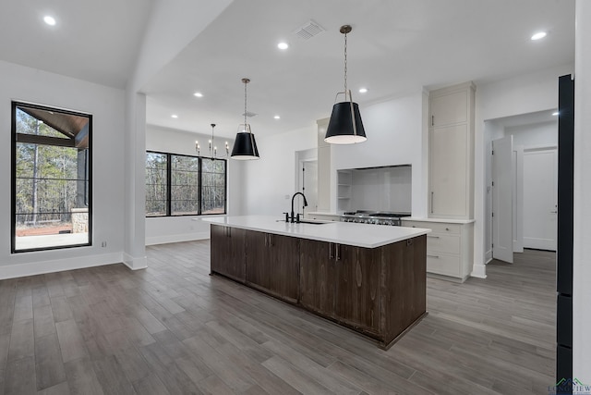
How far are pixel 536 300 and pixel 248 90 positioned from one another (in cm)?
471

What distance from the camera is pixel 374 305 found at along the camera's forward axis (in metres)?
2.28

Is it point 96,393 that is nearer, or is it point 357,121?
point 96,393

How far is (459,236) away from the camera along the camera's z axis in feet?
12.6

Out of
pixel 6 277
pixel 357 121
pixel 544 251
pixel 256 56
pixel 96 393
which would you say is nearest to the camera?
pixel 96 393

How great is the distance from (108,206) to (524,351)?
5892mm

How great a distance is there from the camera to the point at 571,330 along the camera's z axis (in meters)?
1.18

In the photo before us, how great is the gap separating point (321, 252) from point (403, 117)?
3.04m

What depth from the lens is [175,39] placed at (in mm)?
3361

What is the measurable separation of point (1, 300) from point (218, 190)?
542cm

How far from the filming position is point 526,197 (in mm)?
6332

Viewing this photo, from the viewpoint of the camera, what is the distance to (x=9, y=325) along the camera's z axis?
2.62m

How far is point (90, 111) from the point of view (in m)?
4.81

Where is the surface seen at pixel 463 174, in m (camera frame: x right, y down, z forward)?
(2.47, -0.34, 4.13)

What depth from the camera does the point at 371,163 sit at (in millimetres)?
4977

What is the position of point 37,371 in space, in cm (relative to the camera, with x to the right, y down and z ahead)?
(-178, 120, 193)

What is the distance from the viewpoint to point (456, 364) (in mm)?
1982

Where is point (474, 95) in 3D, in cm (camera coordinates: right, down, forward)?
(268, -152, 421)

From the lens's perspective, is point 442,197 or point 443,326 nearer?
point 443,326

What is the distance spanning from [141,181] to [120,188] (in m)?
0.67

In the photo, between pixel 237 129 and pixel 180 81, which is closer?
pixel 180 81

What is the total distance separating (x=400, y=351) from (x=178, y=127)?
6715 millimetres

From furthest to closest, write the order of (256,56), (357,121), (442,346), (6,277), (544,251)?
1. (544,251)
2. (6,277)
3. (256,56)
4. (357,121)
5. (442,346)
